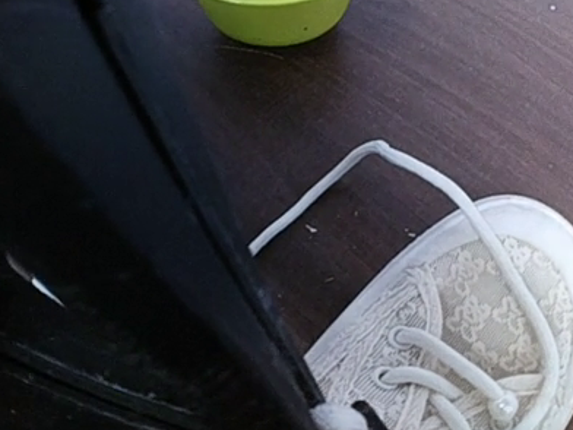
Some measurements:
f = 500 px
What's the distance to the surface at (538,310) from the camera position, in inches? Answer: about 6.3 in
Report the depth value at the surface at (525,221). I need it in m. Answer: about 0.174 m
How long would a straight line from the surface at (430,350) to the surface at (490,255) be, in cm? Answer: about 4.6 cm
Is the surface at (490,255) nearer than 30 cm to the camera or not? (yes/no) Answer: yes
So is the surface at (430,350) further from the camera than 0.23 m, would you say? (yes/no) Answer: no
